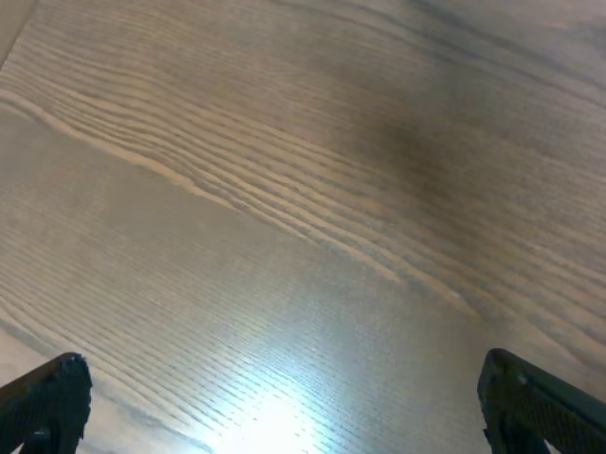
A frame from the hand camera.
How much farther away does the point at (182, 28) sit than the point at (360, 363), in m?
0.060
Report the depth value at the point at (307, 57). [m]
0.374
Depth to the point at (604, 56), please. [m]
0.351
